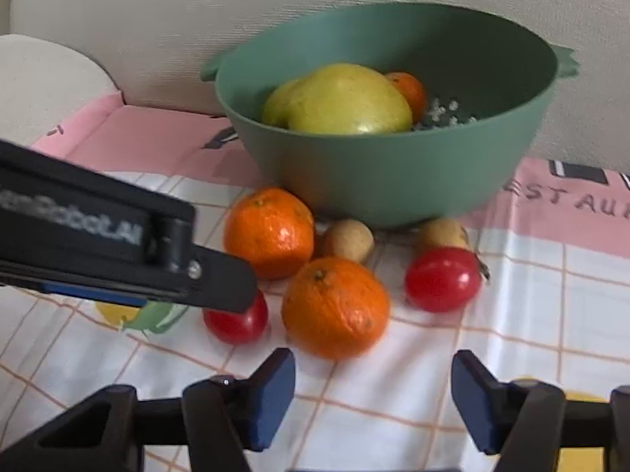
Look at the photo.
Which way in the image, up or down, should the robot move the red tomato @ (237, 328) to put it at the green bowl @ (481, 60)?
up
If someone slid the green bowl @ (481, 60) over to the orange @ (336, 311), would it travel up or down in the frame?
down
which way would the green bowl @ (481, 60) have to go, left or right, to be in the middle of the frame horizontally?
left
